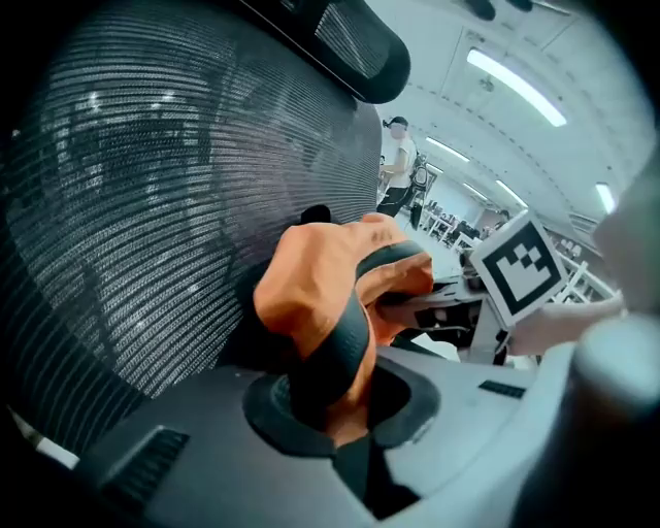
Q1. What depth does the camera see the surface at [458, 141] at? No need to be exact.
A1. 279 centimeters

